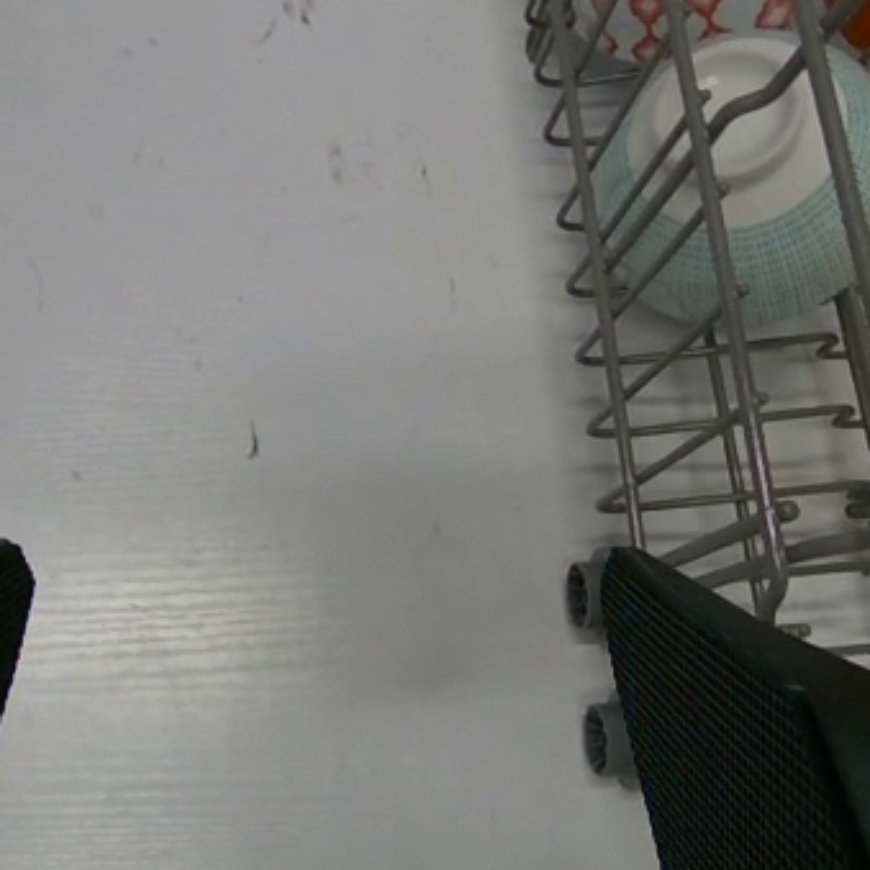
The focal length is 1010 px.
Lining my fingers up with the teal bowl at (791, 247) takes a sideways move of 15 centimeters to the right.
Measured against the claw, the rack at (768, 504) lies right.
In the gripper's forward direction, the gap from the tips to the teal bowl measures 18 centimeters.
The fingertips would draw level with the rack after a forward move of 7 centimeters.
